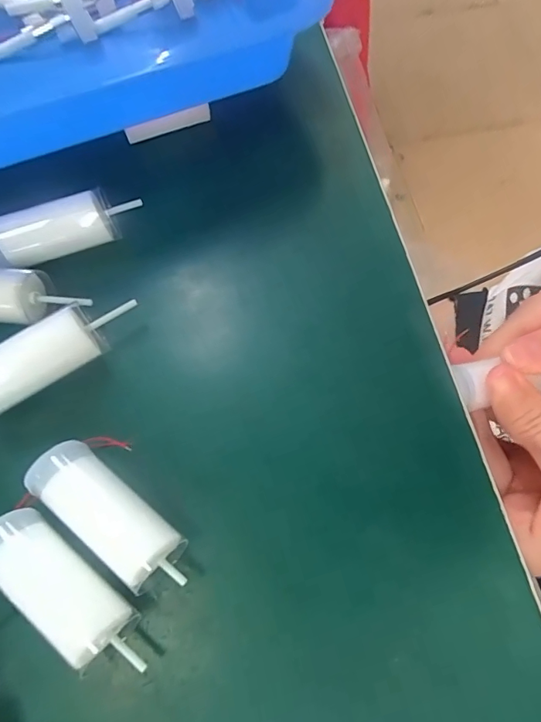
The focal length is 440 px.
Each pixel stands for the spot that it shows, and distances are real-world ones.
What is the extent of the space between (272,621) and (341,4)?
1.11m

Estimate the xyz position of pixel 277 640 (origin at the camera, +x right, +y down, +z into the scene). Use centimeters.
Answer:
(0.3, 10.6, 16.0)

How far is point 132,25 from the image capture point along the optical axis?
0.745ft

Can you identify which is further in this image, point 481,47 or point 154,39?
point 481,47

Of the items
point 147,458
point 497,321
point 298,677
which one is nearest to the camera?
point 298,677

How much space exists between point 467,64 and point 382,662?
2176mm

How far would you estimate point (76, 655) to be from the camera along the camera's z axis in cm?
12.2

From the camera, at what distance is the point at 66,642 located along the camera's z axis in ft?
0.40

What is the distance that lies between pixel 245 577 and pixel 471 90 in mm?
2185

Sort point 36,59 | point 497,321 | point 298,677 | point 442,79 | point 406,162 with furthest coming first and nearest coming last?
point 442,79
point 406,162
point 497,321
point 36,59
point 298,677

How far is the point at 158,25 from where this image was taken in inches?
8.96

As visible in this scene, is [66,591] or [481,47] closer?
[66,591]

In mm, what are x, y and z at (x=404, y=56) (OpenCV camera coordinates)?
(479, -1068, 1604)

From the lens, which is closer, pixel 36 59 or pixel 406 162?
pixel 36 59

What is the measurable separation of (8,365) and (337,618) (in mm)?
156

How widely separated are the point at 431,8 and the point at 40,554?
78.71 inches

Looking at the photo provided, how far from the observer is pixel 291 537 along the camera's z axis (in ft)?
0.64

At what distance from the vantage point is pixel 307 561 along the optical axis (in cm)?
18.8

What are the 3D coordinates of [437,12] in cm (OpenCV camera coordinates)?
(58.7, -120.2, 158.3)

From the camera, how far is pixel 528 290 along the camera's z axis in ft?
1.14

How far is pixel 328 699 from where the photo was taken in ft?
0.47

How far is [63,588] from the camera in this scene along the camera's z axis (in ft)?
0.43

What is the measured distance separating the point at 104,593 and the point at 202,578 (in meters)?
0.05
